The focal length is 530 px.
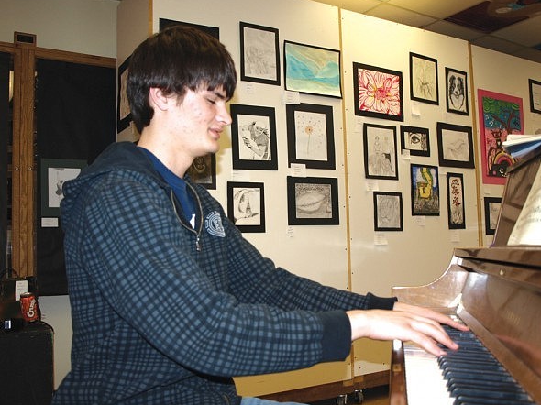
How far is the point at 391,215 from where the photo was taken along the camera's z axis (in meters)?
4.10

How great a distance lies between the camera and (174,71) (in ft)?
4.49

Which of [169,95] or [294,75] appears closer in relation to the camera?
[169,95]

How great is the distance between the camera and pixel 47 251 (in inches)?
152

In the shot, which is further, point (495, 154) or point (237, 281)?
point (495, 154)

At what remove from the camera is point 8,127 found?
3.83 meters

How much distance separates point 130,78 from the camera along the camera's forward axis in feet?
4.74

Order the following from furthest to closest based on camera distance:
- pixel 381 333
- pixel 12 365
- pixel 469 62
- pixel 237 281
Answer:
pixel 469 62, pixel 12 365, pixel 237 281, pixel 381 333

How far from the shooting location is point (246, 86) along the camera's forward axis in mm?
3506

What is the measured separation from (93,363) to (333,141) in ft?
9.57

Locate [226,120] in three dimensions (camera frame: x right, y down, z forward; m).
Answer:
(-0.12, -0.22, 1.44)

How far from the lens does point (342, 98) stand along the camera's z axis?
3.90m

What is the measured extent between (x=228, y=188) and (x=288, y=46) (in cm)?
110

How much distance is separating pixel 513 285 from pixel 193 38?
101 cm

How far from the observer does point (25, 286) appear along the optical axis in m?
2.93

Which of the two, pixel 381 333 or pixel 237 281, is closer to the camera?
pixel 381 333

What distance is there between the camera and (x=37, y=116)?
390cm

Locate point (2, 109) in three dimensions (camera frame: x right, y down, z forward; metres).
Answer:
(-1.87, -0.65, 3.80)

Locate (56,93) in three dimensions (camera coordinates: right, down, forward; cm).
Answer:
(-156, -79, 397)

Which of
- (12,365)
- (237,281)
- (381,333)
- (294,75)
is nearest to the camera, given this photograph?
(381,333)

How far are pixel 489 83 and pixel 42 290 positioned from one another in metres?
4.20

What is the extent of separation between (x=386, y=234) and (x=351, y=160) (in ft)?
2.09

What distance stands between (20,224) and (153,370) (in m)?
3.08
